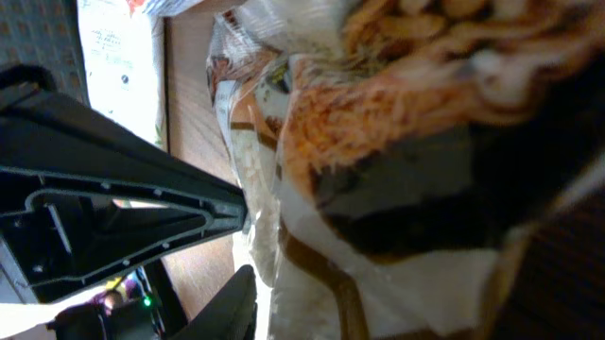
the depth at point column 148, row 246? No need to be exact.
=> 5 inches
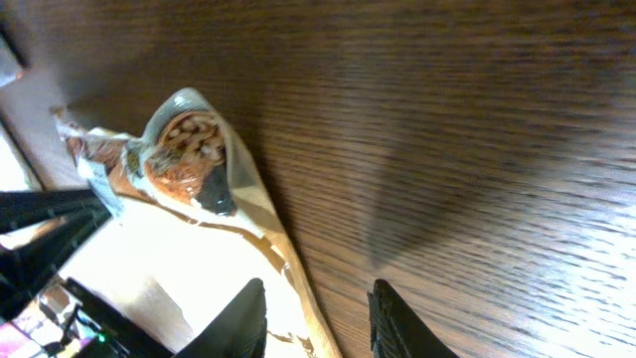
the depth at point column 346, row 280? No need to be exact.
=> 5 inches
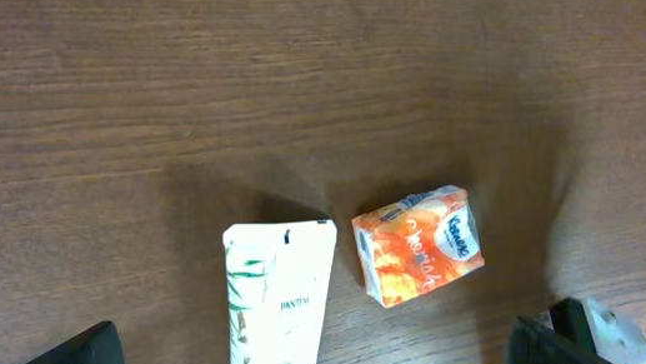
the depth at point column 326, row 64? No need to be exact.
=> 9 inches
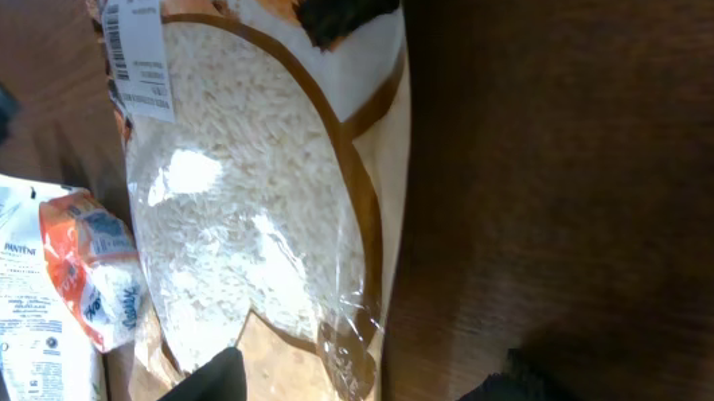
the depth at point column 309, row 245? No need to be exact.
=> 4 inches
